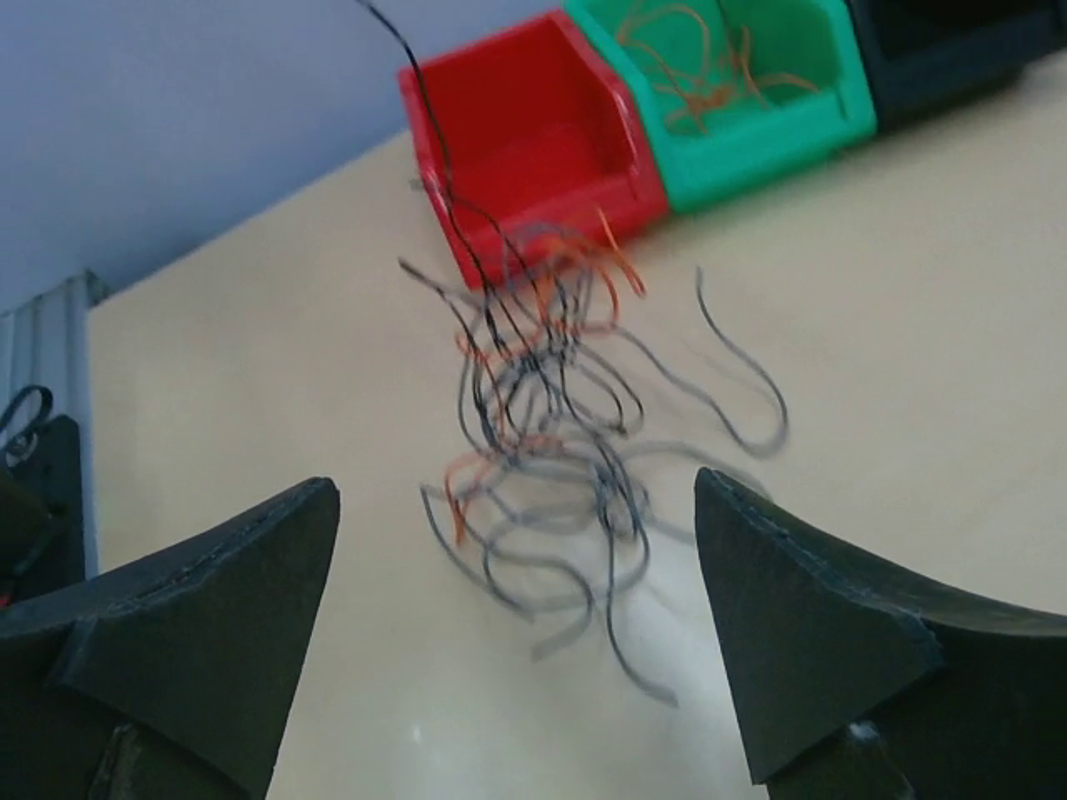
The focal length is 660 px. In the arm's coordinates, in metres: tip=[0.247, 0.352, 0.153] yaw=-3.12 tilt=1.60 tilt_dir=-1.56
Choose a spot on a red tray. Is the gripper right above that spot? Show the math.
Red tray: at (539, 120)
Where the gripper would land: (616, 685)
Offset right in the picture ≈ -0.016 m
Offset up in the picture ≈ 0.390 m
Picture right, in the arm's axes = (cos(yaw), sin(yaw)) = (cos(-3.12), sin(-3.12)) = (-1.000, -0.022)
Picture up, in the arm's axes = (-sin(yaw), cos(yaw)) = (0.022, -1.000)
Move = offset right × picture right + offset up × picture up = -0.016 × (-1.000, -0.022) + 0.390 × (0.022, -1.000) = (0.025, -0.390) m
Goal = tip + move = (0.247, 0.352) + (0.025, -0.390) = (0.272, -0.038) m
Length of the move = √(0.025² + (-0.390)²) = 0.391 m
Lined up (within 0.02 m)? 0.391 ≥ 0.02, so no
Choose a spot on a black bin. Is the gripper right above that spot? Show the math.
Black bin: at (931, 50)
Where the gripper would land: (616, 685)
Offset right in the picture ≈ 0.210 m
Offset up in the picture ≈ 0.292 m
Picture right, in the arm's axes = (cos(yaw), sin(yaw)) = (cos(-3.12), sin(-3.12)) = (-1.000, -0.022)
Picture up, in the arm's axes = (-sin(yaw), cos(yaw)) = (0.022, -1.000)
Move = offset right × picture right + offset up × picture up = 0.210 × (-1.000, -0.022) + 0.292 × (0.022, -1.000) = (-0.204, -0.297) m
Goal = tip + move = (0.247, 0.352) + (-0.204, -0.297) = (0.043, 0.055) m
Length of the move = √((-0.204)² + (-0.297)²) = 0.360 m
Lined up (within 0.02 m)? 0.360 ≥ 0.02, so no
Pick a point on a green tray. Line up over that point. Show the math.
Green tray: at (751, 142)
Where the gripper would land: (616, 685)
Offset right in the picture ≈ 0.108 m
Offset up in the picture ≈ 0.260 m
Picture right, in the arm's axes = (cos(yaw), sin(yaw)) = (cos(-3.12), sin(-3.12)) = (-1.000, -0.022)
Picture up, in the arm's axes = (-sin(yaw), cos(yaw)) = (0.022, -1.000)
Move = offset right × picture right + offset up × picture up = 0.108 × (-1.000, -0.022) + 0.260 × (0.022, -1.000) = (-0.102, -0.262) m
Goal = tip + move = (0.247, 0.352) + (-0.102, -0.262) = (0.145, 0.090) m
Length of the move = √((-0.102)² + (-0.262)²) = 0.281 m
Lined up before the move (within 0.02 m)? 0.281 ≥ 0.02, so no
